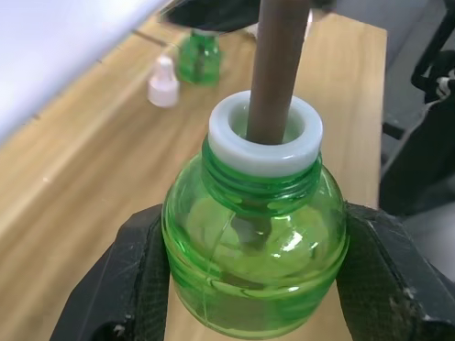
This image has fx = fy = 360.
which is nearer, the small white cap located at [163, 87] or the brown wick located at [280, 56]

The brown wick is closest.

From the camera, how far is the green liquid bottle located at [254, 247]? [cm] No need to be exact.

7 cm from the camera.

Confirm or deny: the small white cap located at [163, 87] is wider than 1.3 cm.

Yes.

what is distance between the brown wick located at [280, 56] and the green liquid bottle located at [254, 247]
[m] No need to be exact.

Estimated: 0.04 m.

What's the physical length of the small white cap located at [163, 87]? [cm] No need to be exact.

Somewhere around 5 cm.

